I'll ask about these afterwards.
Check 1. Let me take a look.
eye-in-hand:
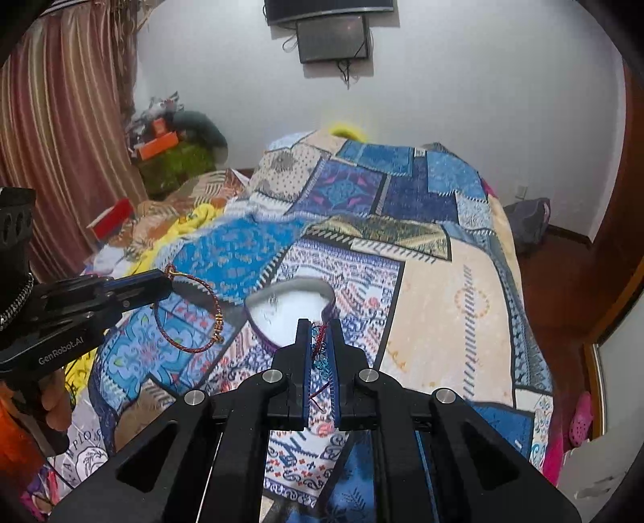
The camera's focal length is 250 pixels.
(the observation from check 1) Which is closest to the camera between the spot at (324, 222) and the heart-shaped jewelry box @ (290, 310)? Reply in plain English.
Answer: Between the spot at (324, 222) and the heart-shaped jewelry box @ (290, 310), the one that comes first in depth is the heart-shaped jewelry box @ (290, 310).
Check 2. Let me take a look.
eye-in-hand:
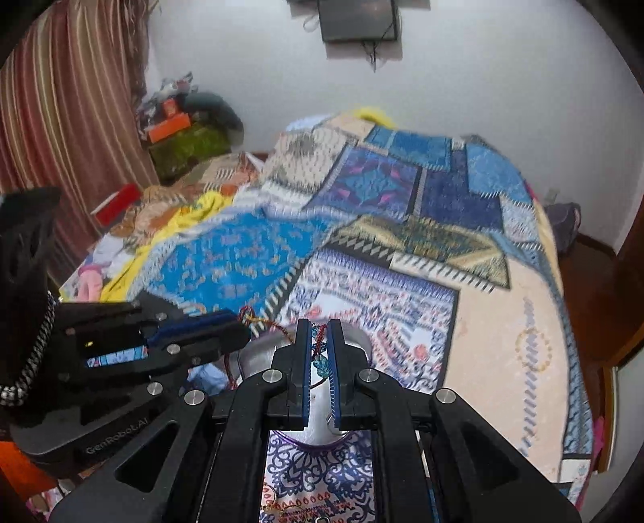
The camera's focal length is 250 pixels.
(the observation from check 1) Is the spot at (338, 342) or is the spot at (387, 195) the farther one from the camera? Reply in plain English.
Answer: Of the pair the spot at (338, 342) and the spot at (387, 195), the one farther out is the spot at (387, 195).
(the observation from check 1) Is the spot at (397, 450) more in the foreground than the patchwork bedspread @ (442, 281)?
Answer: Yes
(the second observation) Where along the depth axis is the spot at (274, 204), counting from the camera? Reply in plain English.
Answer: The camera depth at the spot at (274, 204) is 49.3 centimetres.
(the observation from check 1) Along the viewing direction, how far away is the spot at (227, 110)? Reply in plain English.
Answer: The spot at (227, 110) sits 145.7 centimetres from the camera.
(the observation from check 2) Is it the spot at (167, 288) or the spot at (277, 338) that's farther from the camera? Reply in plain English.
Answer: Comparing the spot at (277, 338) and the spot at (167, 288), the more distant object is the spot at (167, 288).
